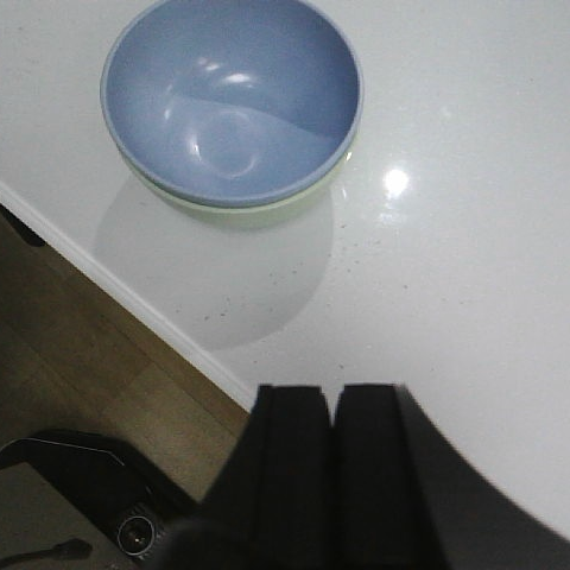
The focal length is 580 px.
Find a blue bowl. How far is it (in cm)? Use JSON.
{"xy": [232, 97], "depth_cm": 36.1}
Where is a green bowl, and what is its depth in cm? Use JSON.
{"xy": [244, 213], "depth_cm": 29.3}
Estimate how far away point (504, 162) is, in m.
0.38
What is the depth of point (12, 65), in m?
0.39
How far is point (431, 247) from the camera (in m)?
0.35
